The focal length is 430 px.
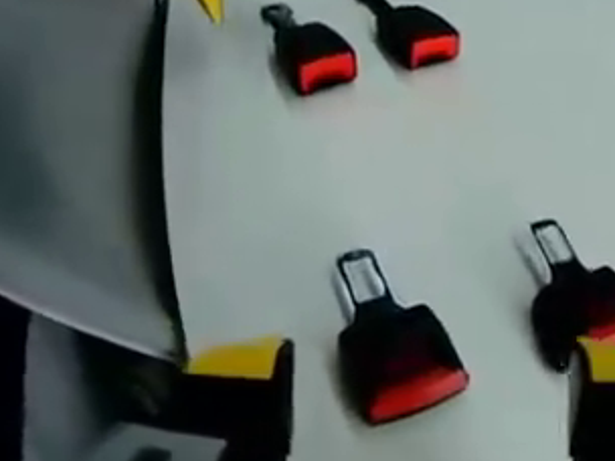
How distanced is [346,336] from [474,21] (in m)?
0.334

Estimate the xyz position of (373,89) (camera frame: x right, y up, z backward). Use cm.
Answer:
(4.8, 10.6, -30.8)

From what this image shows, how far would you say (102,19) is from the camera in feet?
0.983

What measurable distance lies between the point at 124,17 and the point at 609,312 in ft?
1.437

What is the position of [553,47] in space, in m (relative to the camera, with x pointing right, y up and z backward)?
(0.229, 0.172, -0.330)

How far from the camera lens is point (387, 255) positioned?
9.10 inches

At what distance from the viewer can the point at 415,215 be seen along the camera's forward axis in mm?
244

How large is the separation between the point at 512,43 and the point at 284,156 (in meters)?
0.244

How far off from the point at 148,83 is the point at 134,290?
0.732 feet

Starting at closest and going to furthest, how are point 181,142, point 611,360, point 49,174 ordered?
point 611,360, point 49,174, point 181,142

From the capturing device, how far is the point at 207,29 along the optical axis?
379 millimetres

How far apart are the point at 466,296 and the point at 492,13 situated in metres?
0.322

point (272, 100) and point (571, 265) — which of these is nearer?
point (571, 265)

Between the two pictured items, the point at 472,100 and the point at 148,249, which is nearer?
the point at 148,249

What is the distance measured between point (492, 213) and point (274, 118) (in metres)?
0.164

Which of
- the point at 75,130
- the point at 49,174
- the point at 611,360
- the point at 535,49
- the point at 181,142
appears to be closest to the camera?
the point at 611,360

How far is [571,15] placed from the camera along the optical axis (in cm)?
36.8

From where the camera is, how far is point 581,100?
0.287 metres

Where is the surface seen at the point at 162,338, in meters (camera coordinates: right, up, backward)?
(-0.081, -0.060, -0.222)

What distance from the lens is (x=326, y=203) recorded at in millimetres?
254

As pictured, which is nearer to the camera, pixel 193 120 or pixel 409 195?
pixel 409 195

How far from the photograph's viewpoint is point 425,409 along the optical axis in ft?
0.595

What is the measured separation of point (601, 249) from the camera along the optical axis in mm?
214
